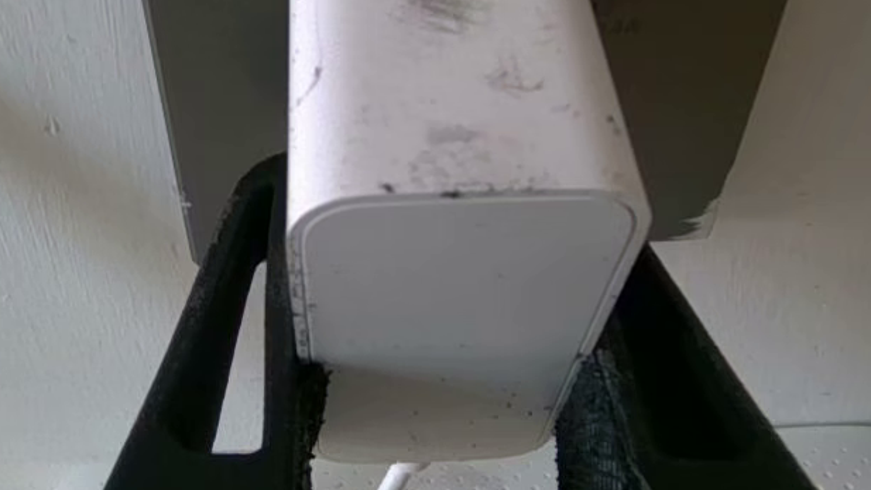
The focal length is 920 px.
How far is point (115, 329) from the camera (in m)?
0.180
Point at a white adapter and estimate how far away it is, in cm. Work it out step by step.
Position in the image: (469, 202)
Opposite edges: (288, 158), (630, 149)
Apparent span = √((630 − 288)² + (158 − 149)²) = 342 px
Real span ≈ 3.0 cm
Distance = focal length × real span ÷ apparent span = 920 × 3.0 ÷ 342 = 8.1 cm
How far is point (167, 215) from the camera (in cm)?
16.0
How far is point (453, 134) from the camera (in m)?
0.081
